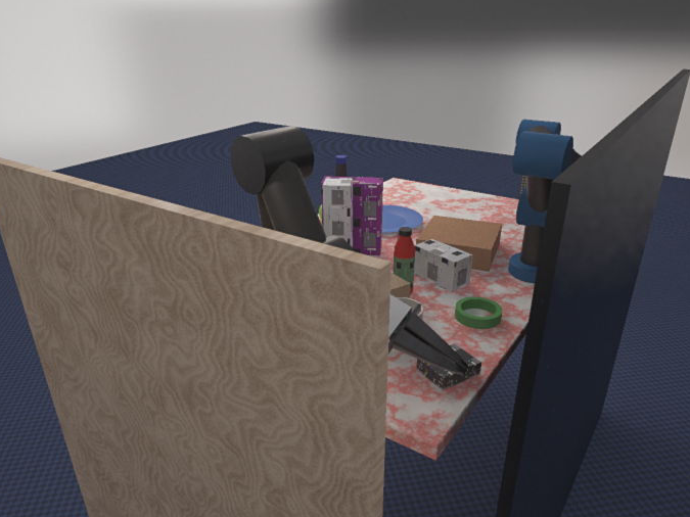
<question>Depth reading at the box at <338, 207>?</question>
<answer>1.358 meters</answer>
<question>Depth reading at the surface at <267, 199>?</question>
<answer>0.975 meters</answer>
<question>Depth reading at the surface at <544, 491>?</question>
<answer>1.087 meters</answer>
